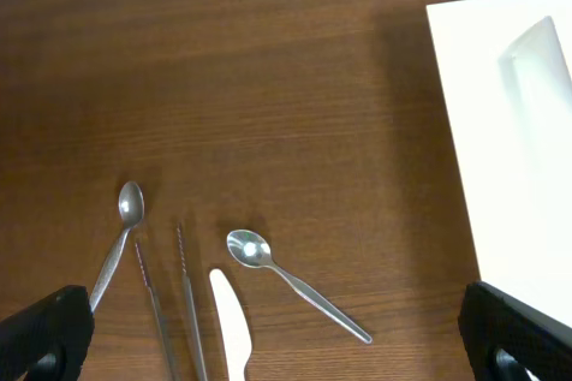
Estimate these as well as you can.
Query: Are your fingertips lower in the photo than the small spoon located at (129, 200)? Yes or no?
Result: yes
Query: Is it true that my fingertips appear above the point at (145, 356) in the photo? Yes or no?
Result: yes
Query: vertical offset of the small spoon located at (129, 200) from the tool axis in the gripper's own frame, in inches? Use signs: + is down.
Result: 4.3
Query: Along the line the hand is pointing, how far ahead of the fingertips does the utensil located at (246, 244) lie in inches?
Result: 7.8
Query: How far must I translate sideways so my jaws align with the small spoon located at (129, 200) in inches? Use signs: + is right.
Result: -5.4
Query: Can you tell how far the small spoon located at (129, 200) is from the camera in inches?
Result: 13.9
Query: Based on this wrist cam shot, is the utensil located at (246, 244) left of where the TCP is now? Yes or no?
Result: yes
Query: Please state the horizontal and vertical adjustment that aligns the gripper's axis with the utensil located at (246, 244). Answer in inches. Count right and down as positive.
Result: [-1.1, 5.2]
